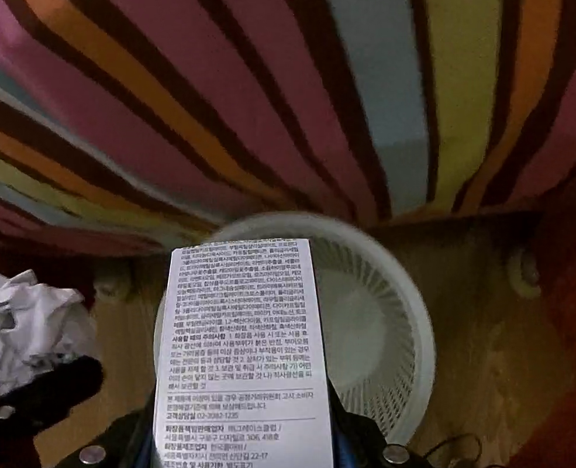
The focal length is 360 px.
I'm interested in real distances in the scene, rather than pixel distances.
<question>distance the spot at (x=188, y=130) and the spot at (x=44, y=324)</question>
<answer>approx. 11.5 cm</answer>
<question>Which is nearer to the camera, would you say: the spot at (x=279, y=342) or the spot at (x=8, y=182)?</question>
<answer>the spot at (x=279, y=342)</answer>
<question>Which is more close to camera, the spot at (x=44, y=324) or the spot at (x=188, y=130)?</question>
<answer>the spot at (x=44, y=324)</answer>
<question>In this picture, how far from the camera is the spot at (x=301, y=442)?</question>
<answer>approx. 7.6 cm</answer>
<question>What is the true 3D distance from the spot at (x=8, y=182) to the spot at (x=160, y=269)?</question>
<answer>approx. 40.4 cm</answer>
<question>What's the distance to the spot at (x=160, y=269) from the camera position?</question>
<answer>approx. 58.0 cm</answer>
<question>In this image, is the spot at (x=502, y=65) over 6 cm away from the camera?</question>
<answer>yes</answer>
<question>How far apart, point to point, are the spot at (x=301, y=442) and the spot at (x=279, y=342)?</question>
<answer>approx. 2.8 cm</answer>
